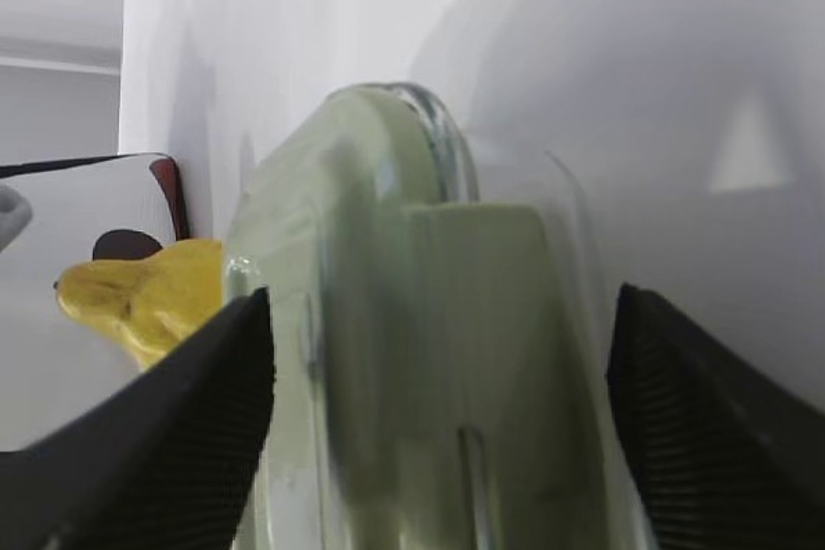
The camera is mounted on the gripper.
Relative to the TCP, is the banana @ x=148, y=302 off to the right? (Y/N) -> N
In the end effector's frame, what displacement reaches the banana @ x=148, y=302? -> 0.127 metres to the left, 0.098 metres down, 0.162 metres forward
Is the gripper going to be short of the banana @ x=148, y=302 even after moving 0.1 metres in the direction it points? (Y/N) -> Y
